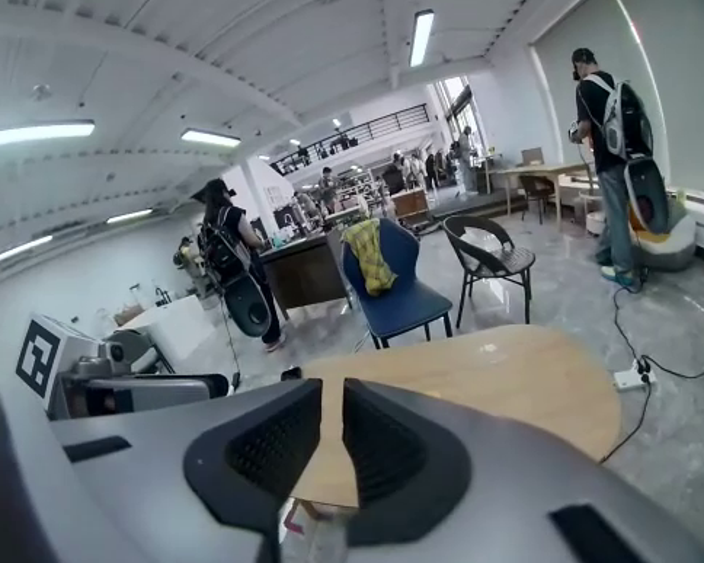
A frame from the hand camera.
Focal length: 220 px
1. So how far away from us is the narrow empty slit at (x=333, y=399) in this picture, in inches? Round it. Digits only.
24
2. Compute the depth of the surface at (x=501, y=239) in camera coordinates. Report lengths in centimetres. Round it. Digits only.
129
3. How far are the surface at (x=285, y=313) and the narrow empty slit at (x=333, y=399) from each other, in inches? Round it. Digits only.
70
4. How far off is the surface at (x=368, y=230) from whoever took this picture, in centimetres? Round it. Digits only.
115
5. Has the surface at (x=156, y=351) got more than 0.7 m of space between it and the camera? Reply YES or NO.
YES.
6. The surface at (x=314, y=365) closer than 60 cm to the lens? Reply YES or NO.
NO.
